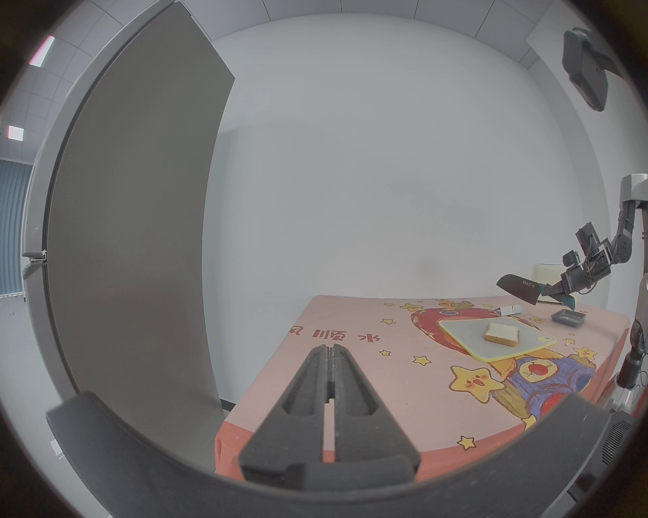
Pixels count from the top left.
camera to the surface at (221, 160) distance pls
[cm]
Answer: 70.4 cm
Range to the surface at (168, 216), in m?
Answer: 0.384 m
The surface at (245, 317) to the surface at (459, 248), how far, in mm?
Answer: 959 mm
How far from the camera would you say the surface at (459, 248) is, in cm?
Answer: 62.6 cm
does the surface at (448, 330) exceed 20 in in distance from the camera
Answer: No
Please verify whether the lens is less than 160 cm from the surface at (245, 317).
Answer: Yes
